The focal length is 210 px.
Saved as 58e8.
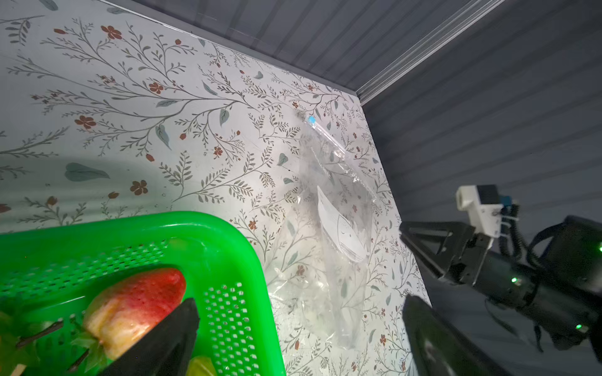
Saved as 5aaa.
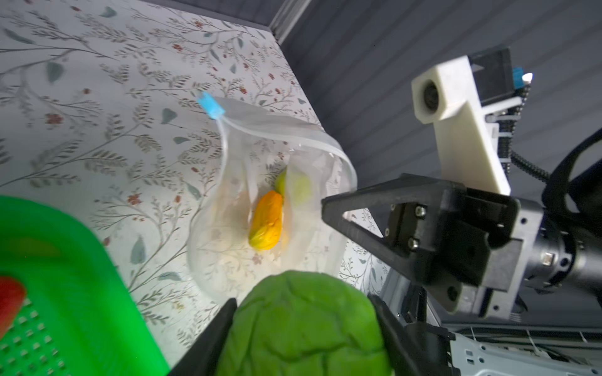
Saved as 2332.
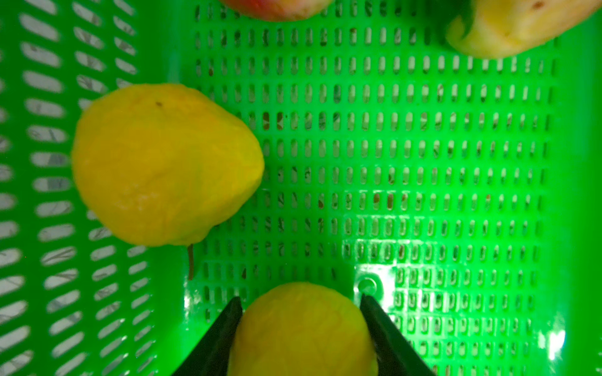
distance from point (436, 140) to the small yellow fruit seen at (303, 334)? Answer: Close to 0.097 m.
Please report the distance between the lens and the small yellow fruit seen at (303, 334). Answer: Close to 0.069 m.
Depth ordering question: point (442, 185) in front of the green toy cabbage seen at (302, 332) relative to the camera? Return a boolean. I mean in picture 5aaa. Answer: False
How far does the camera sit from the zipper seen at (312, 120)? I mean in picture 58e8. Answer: Looks like 0.450 m.
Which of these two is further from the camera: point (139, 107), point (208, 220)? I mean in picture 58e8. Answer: Point (139, 107) is farther.
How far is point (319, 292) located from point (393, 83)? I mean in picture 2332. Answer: That's roughly 0.092 m.
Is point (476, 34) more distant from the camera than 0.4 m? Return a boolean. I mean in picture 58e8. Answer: True
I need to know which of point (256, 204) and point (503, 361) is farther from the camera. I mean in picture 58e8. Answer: I'd go with point (503, 361).
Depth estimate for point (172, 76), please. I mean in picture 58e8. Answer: Roughly 0.300 m from the viewpoint.
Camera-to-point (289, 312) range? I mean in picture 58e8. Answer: 0.308 m.
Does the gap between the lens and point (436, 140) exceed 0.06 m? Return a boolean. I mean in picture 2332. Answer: True
